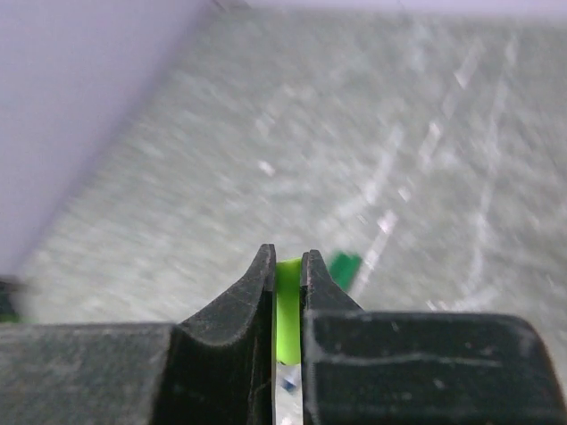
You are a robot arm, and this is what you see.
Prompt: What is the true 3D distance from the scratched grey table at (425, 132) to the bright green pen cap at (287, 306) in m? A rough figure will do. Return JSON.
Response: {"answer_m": 0.35}

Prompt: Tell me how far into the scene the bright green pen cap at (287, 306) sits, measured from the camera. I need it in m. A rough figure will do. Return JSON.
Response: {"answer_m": 0.13}

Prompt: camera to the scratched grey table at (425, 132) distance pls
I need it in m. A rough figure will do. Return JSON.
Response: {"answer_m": 0.42}

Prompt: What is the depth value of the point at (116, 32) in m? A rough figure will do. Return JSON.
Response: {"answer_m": 0.64}

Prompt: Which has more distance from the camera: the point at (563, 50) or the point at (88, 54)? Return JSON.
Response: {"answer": "point at (88, 54)"}

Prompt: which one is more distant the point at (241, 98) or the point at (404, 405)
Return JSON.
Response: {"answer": "point at (241, 98)"}

